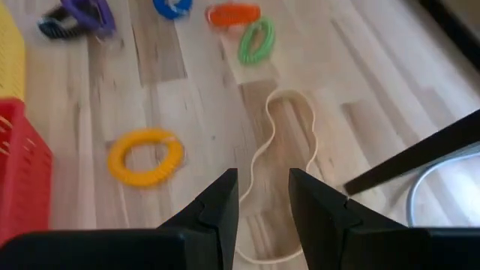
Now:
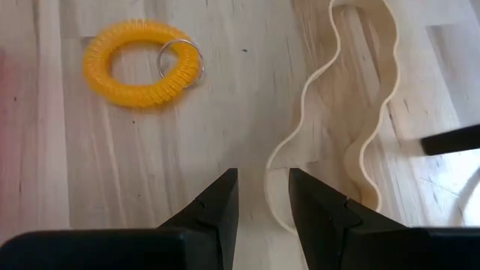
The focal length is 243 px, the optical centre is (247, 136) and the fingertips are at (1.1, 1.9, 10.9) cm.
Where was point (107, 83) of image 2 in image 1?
[123, 172]
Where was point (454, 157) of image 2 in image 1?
[370, 193]
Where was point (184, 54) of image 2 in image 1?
[172, 146]
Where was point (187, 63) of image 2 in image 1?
[174, 152]
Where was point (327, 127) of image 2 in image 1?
[274, 184]
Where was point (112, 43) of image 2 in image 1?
[125, 144]
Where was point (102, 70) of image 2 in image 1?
[119, 162]
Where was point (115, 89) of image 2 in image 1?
[128, 176]
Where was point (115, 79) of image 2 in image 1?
[127, 168]
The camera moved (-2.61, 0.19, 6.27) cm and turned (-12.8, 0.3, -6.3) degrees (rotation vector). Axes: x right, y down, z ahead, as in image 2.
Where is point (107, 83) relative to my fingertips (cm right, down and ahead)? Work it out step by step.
Match in image 1: (123, 172)
Lens distortion: small
With the camera's turn undone = (123, 172) rotated by (12.8, -0.3, 6.3) degrees = (121, 104)
Disparity in y = 104 - 83 = 21 px
Pixels from centre = 104 - 136 = -32 px
Depth = (focal length * move down - pixels from centre * move ahead) / disparity = (243 * 0.19 - (-32) * 6.27) / 21 = (46.17 - (-200.64)) / 21 = 246.81 / 21 = 11.8 cm
Right of the camera = (x - centre x) * depth / focal length = (107 - 247) * 11.8 / 243 = -6.8 cm
Down from the camera = (y - centre y) * depth / focal length = (83 - 136) * 11.8 / 243 = -2.6 cm
From the fingertips = (right, down, depth) - fingertips = (-6.8, -2.6, 11.8) - (1.1, 1.9, 10.9) = (-7.9, -4.5, 0.9) cm
Between the fingers? no
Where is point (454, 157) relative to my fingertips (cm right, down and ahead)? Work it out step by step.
Match in image 1: (370, 193)
Lens distortion: small
With the camera's turn undone = (370, 193) rotated by (12.8, -0.3, 6.3) degrees = (361, 150)
Disparity in x = 361 - 454 = -93 px
Pixels from centre = 361 - 247 = 114 px
Depth = (focal length * move right - pixels from centre * move ahead) / disparity = (243 * (-2.61) - 114 * 6.27) / (-93) = (-634.23 - 714.78) / (-93) = -1349.01 / (-93) = 14.5 cm
Right of the camera ~ 12.5 cm
Down from the camera ~ 1.3 cm
From the fingertips = (right, down, depth) - fingertips = (12.5, 1.3, 14.5) - (1.1, 1.9, 10.9) = (11.4, -0.6, 3.6) cm
Between the fingers? no
